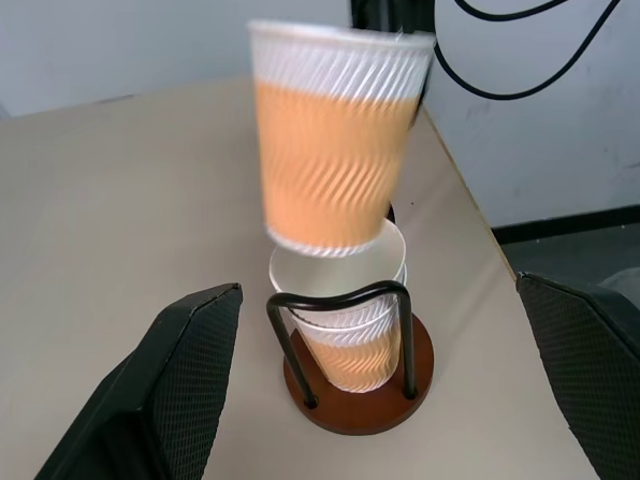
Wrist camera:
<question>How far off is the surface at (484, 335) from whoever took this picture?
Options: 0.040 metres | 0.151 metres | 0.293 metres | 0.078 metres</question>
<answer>0.293 metres</answer>
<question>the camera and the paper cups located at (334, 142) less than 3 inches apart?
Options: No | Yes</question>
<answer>No</answer>
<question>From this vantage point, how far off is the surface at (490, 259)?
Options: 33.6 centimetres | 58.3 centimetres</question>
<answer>33.6 centimetres</answer>
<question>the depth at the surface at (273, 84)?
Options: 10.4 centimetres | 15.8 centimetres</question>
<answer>15.8 centimetres</answer>
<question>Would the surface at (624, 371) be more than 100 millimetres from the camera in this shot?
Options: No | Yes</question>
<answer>No</answer>
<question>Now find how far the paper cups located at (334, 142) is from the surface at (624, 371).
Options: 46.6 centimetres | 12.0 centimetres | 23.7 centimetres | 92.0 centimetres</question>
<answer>12.0 centimetres</answer>
